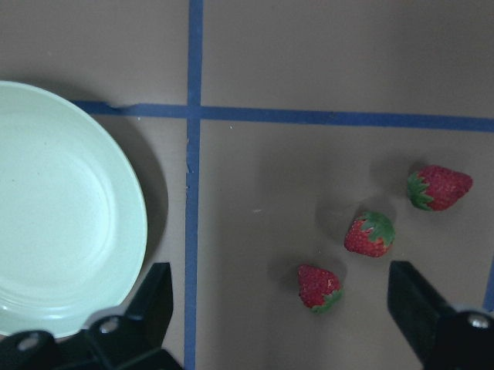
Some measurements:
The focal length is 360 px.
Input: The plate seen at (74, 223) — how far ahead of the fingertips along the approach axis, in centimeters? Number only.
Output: 11.3
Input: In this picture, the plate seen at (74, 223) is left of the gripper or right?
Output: left
